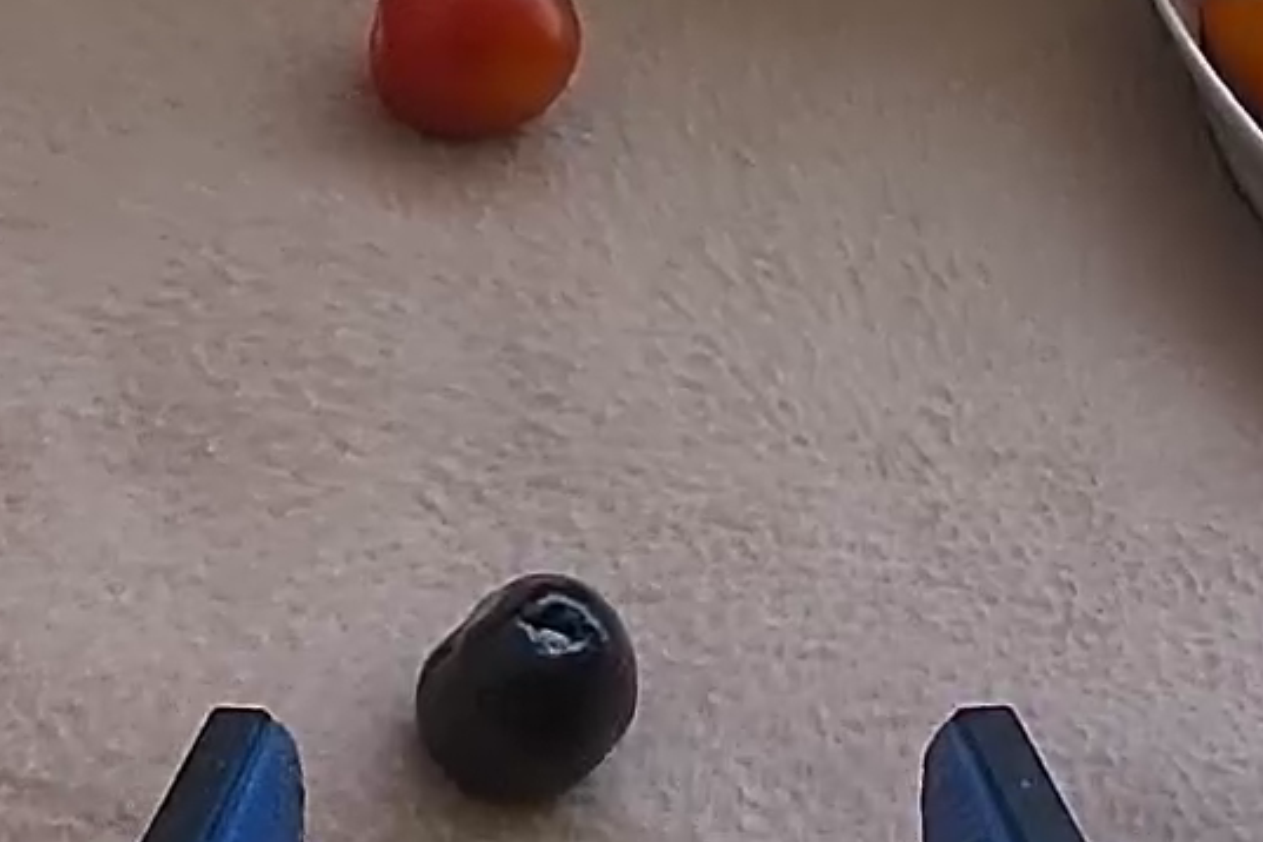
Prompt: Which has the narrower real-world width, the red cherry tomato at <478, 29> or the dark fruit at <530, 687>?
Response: The dark fruit

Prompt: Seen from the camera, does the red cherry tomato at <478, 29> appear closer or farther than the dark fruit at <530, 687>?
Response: Farther

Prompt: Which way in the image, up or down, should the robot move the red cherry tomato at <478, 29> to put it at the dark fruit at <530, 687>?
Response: Down

